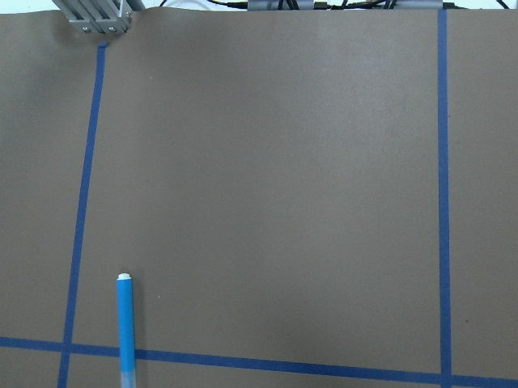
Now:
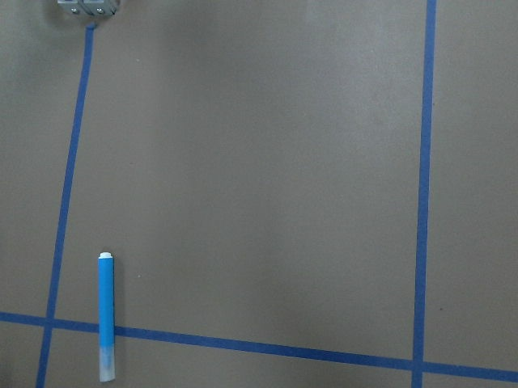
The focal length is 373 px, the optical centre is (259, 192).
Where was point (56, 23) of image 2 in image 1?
[66, 43]
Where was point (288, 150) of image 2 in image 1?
[306, 165]
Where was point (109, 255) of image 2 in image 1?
[128, 276]
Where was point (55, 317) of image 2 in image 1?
[72, 342]
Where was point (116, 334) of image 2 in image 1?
[137, 357]
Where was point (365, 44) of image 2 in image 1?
[379, 58]
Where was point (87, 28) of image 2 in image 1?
[99, 47]
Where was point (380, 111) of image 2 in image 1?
[396, 123]
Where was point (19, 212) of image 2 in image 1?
[32, 235]
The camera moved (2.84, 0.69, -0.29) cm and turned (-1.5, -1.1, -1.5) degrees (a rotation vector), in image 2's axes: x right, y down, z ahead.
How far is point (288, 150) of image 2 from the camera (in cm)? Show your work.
Match in image 1: (306, 165)
Lens distortion: small
With the camera's turn undone = (306, 165) rotated by (1.5, 1.1, 1.5) degrees = (314, 156)
Parallax in x = 314 - 288 = 26 px
Pixels from centre = 314 - 259 = 55 px
Depth = (focal length * move right - pixels from centre * move ahead) / parallax = (373 * 2.84 - 55 * (-0.29)) / 26 = (1059.32 - (-15.95)) / 26 = 1075.27 / 26 = 41.4 cm
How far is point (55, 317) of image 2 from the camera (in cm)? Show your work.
Match in image 1: (72, 342)
Lens distortion: small
With the camera's turn undone = (72, 342) rotated by (1.5, 1.1, 1.5) degrees = (79, 325)
Parallax in x = 79 - 55 = 24 px
Pixels from centre = 79 - 259 = -180 px
Depth = (focal length * move right - pixels from centre * move ahead) / parallax = (373 * 2.84 - (-180) * (-0.29)) / 24 = (1059.32 - 52.2) / 24 = 1007.12 / 24 = 42.0 cm
